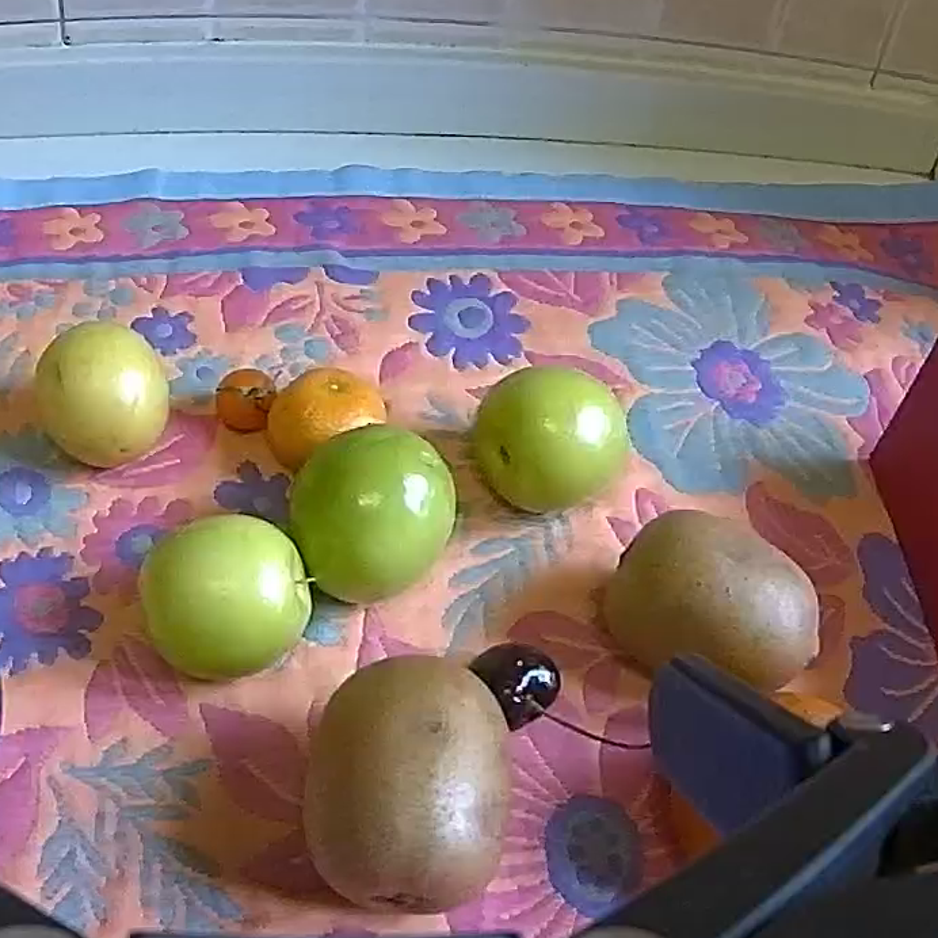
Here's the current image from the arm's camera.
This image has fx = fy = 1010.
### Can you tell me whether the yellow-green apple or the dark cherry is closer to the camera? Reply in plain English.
It's the dark cherry.

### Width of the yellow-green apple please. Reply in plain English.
Probably around 4.6 cm.

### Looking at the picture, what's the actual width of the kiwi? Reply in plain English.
Around 5.0 cm across.

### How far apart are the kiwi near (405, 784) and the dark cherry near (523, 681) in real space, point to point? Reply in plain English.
They're about 6.5 cm apart.

